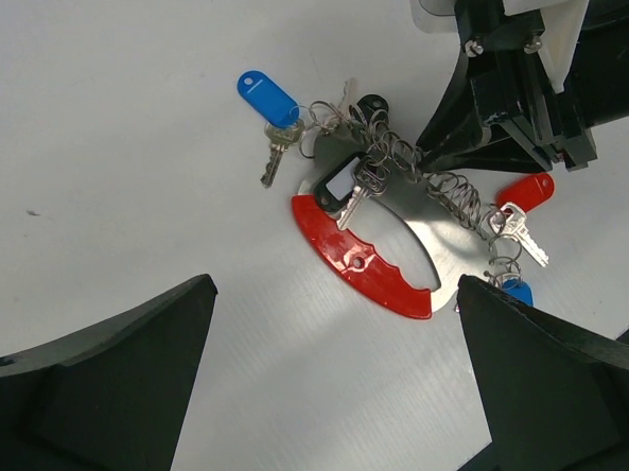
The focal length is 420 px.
Prompt: Is it false that the red key near column 533, row 190 sits right of the photo's centre?
Response: no

Prompt: Trimming a strip off just one side edge, which side, left or right, would you crop to cut out the blue tag near column 262, row 92 but keep the red key near column 533, row 190?
Response: left

Prompt: Coming at the blue tag near column 262, row 92 from the side opposite the gripper: is that from the left or right in the image?
Response: left

